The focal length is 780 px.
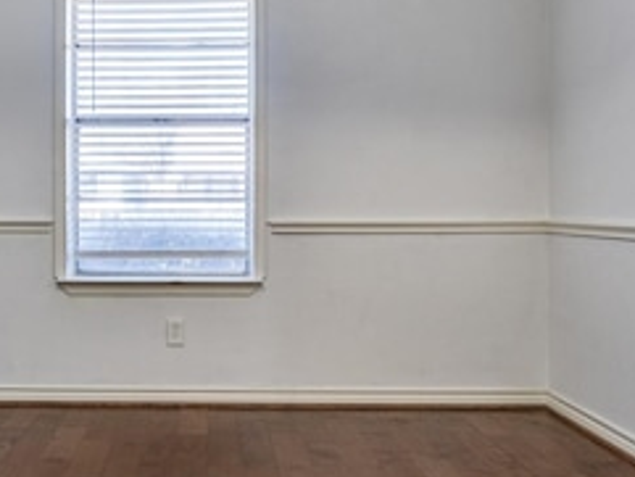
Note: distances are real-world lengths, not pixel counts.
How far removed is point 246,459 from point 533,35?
7.93ft

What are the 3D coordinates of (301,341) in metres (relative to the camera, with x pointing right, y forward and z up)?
(-0.10, 3.79, -0.49)

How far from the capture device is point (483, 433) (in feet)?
11.5

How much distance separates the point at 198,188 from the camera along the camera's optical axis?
374 centimetres

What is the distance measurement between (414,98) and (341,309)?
1.07 m

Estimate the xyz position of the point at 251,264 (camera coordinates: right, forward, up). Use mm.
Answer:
(-337, 3755, -124)

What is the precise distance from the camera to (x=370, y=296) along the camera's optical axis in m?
3.84

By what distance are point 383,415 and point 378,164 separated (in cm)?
117

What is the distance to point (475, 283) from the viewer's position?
3919 millimetres

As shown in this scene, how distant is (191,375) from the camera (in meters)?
3.72

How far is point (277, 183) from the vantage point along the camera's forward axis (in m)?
3.75

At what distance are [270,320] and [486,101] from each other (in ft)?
4.84

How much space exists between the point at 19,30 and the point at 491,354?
2749mm

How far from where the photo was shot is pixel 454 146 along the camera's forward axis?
3.89 meters

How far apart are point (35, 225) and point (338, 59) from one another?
1.66 meters

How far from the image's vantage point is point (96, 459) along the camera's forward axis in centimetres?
289

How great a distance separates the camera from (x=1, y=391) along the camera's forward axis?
3.58 metres

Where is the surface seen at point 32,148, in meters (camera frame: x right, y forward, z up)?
(-1.38, 3.57, 0.43)
